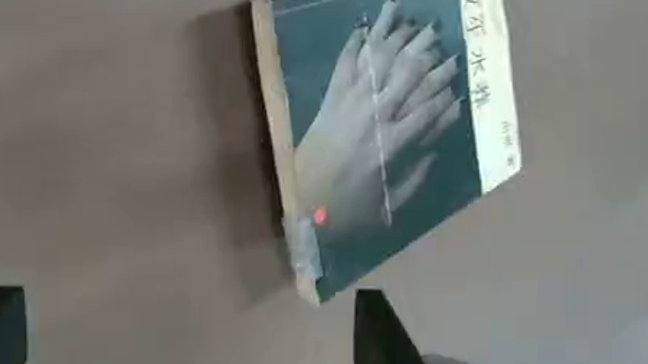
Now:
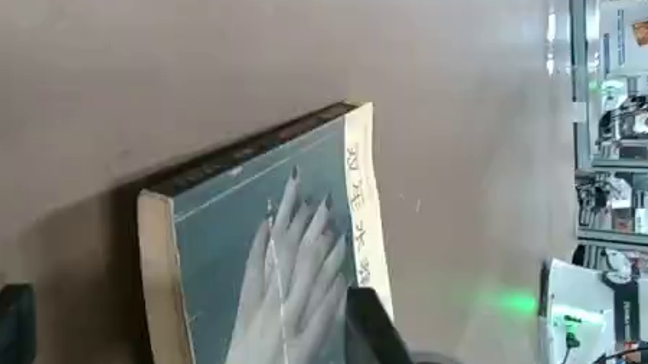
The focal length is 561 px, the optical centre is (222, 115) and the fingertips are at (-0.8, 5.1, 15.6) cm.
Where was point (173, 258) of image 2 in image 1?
[273, 39]
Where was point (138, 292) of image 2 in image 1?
[255, 60]
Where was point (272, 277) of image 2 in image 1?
[365, 71]
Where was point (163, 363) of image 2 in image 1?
[269, 100]
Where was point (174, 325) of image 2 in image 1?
[275, 83]
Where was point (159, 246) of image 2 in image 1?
[264, 32]
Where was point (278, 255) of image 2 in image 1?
[373, 57]
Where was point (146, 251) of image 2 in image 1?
[257, 35]
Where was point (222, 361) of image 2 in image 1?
[313, 116]
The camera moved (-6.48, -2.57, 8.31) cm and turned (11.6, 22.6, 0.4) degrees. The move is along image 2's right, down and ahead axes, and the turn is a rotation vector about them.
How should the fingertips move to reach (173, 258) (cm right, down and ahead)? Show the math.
Match in image 1: (273, 39)
Lens distortion: small
With the camera's turn undone = (273, 39) rotated by (-11.6, -22.6, -0.4) degrees = (46, 154)
Shift in x = 46 - 173 = -127 px
Pixels from centre = 46 - 222 = -176 px
Depth = (focal length * move right - pixels from centre * move ahead) / shift = (561 * (-6.48) - (-176) * 8.31) / (-127) = (-3635.28 - (-1462.56)) / (-127) = -2172.72 / (-127) = 17.1 cm
Right of the camera = (x - centre x) * depth / focal length = (173 - 222) * 17.1 / 561 = -1.5 cm
Down from the camera = (y - centre y) * depth / focal length = (258 - 115) * 17.1 / 561 = 4.4 cm
Offset = (right, down, depth) - fingertips = (-1.5, 4.4, 17.1) - (-0.8, 5.1, 15.6) = (-0.7, -0.7, 1.5) cm
Is that point where the fingertips would close? no
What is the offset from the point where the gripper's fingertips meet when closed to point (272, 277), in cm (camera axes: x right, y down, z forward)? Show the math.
Match in image 1: (365, 71)
Lens distortion: small
With the camera's turn undone = (365, 71) rotated by (-11.6, -22.6, -0.4) degrees = (140, 186)
Shift in x = 140 - 272 = -132 px
Pixels from centre = 140 - 222 = -82 px
Depth = (focal length * move right - pixels from centre * move ahead) / shift = (561 * (-6.48) - (-82) * 8.31) / (-132) = (-3635.28 - (-681.42)) / (-132) = -2953.86 / (-132) = 22.4 cm
Right of the camera = (x - centre x) * depth / focal length = (272 - 222) * 22.4 / 561 = 2.0 cm
Down from the camera = (y - centre y) * depth / focal length = (277 - 115) * 22.4 / 561 = 6.5 cm
Offset = (right, down, depth) - fingertips = (2.0, 6.5, 22.4) - (-0.8, 5.1, 15.6) = (2.8, 1.4, 6.8) cm
Is that point where the fingertips would close? no
